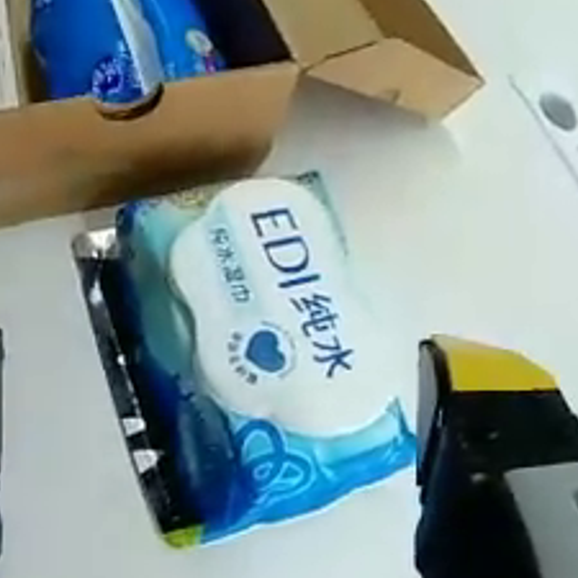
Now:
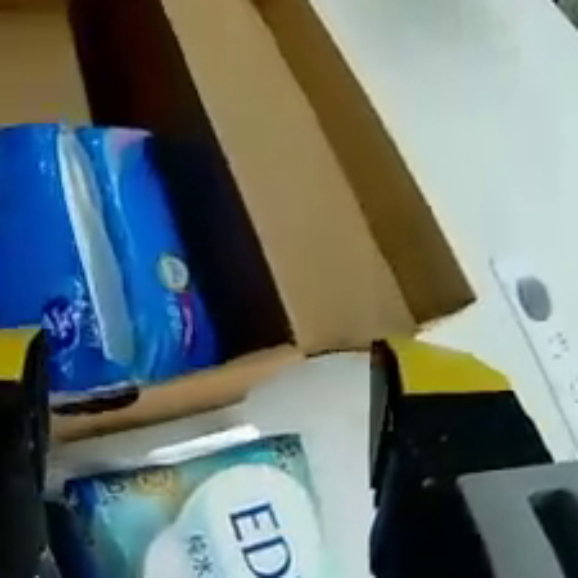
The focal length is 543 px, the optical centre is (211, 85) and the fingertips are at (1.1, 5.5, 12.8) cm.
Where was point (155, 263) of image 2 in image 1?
[184, 34]
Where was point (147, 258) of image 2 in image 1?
[177, 31]
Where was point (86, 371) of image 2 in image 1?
[126, 96]
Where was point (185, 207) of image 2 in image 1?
[210, 5]
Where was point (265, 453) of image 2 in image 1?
[286, 177]
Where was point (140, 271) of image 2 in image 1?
[171, 38]
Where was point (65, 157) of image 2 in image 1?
out of view
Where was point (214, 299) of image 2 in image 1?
[234, 61]
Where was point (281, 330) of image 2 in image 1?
[284, 55]
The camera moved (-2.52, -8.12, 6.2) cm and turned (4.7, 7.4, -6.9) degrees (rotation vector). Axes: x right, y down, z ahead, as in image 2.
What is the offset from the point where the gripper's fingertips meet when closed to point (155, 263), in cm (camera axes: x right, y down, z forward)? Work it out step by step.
Match in image 1: (184, 34)
Lens distortion: small
With the camera's turn undone = (184, 34) rotated by (-4.7, -7.4, 6.9) degrees = (117, 71)
Disparity in y = 71 - 263 = -192 px
Pixels from centre = 71 - 85 = -14 px
Depth = (focal length × move down - pixels from centre × move ahead) / disparity = (543 × (-8.12) - (-14) × 6.2) / (-192) = (-4409.16 - (-86.8)) / (-192) = -4322.36 / (-192) = 22.5 cm
Right of the camera ≈ -2.4 cm
Down from the camera ≈ 7.7 cm
Offset = (right, down, depth) - fingertips = (-2.4, 7.7, 22.5) - (1.1, 5.5, 12.8) = (-3.5, 2.2, 9.7) cm
Between the fingers? no
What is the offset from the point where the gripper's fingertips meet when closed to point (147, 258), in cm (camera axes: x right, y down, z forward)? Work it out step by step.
Match in image 1: (177, 31)
Lens distortion: small
With the camera's turn undone = (177, 31) rotated by (-4.7, -7.4, 6.9) degrees = (110, 67)
Disparity in y = 67 - 258 = -191 px
Pixels from centre = 67 - 85 = -18 px
Depth = (focal length × move down - pixels from centre × move ahead) / disparity = (543 × (-8.12) - (-18) × 6.2) / (-191) = (-4409.16 - (-111.6)) / (-191) = -4297.56 / (-191) = 22.5 cm
Right of the camera ≈ -2.7 cm
Down from the camera ≈ 7.4 cm
Offset = (right, down, depth) - fingertips = (-2.7, 7.4, 22.5) - (1.1, 5.5, 12.8) = (-3.8, 1.9, 9.7) cm
Between the fingers? no
